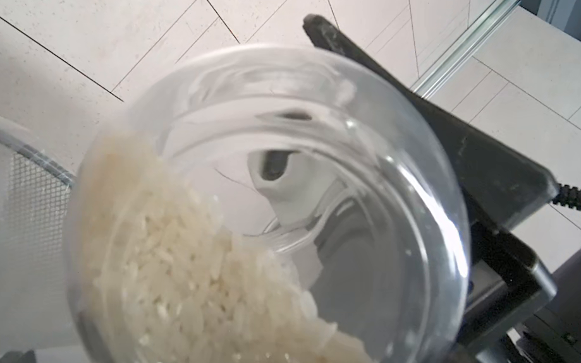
Question: What depth does the camera see the spot at pixel (90, 40) at?
A: 34.9cm
B: 19.2cm
Answer: A

Question: Depth comparison between the spot at pixel (126, 68) and the spot at pixel (372, 0): which is farther?
A: the spot at pixel (372, 0)
B: the spot at pixel (126, 68)
Answer: A

Question: The spot at pixel (81, 57) or the spot at pixel (373, 46): which one is farther away from the camera?
A: the spot at pixel (81, 57)
B: the spot at pixel (373, 46)
Answer: B

Question: How much distance separates the camera from the spot at pixel (41, 78)?
A: 34.2cm
B: 17.9cm
C: 65.6cm
D: 9.3cm
Answer: A

